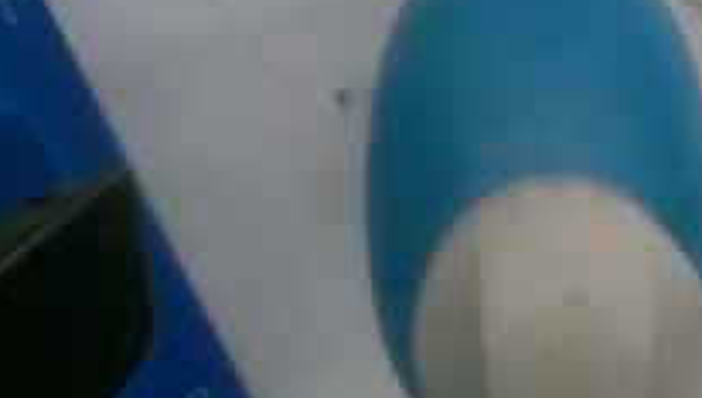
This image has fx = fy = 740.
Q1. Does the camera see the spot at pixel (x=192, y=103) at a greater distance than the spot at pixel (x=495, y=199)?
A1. Yep.

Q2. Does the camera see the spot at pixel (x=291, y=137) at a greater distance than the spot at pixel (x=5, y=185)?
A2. Yep.

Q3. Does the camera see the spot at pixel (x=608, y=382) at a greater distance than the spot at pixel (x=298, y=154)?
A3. Nope.

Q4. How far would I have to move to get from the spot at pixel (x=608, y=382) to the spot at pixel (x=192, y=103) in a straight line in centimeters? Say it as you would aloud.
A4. Twenty-three centimetres.

